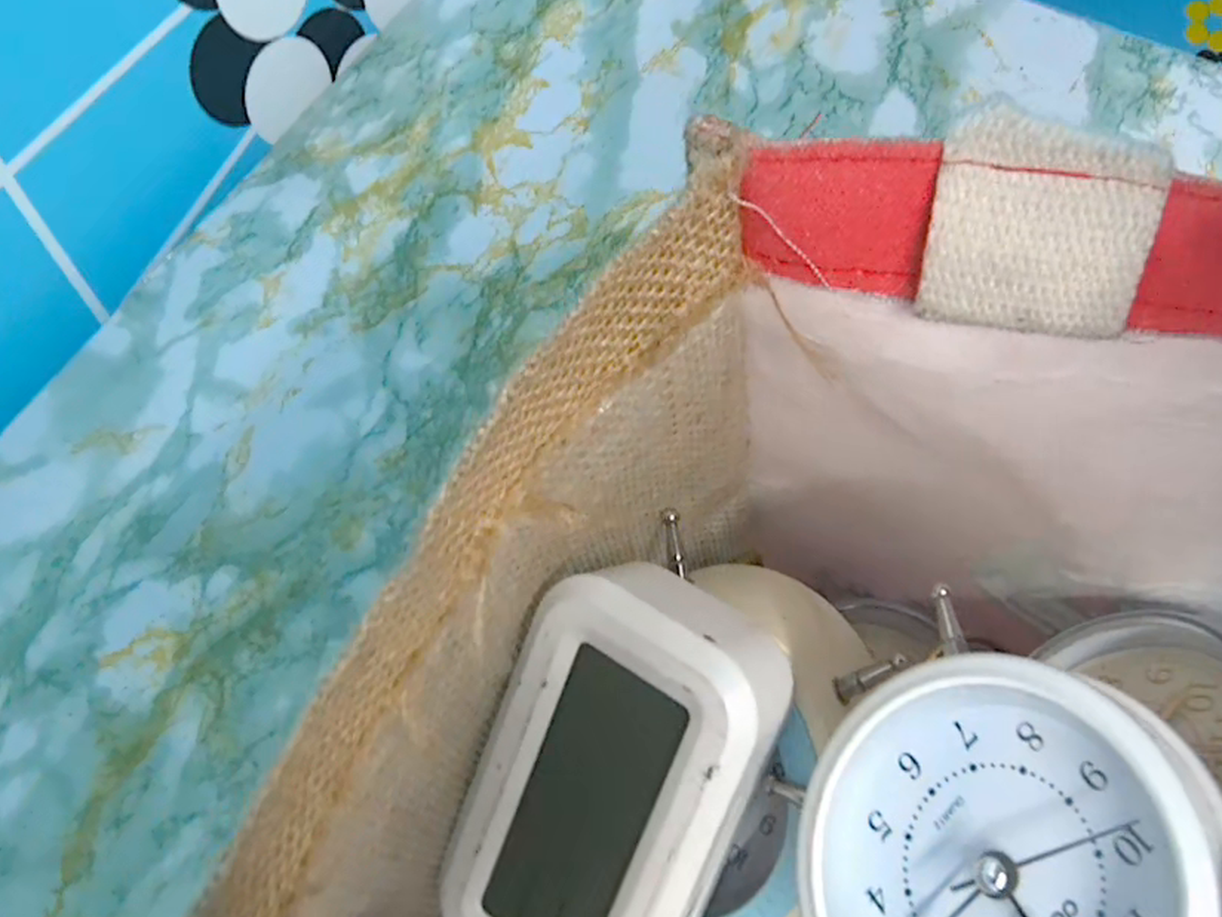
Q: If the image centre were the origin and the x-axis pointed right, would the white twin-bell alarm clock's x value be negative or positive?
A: positive
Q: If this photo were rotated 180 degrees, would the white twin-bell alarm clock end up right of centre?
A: no
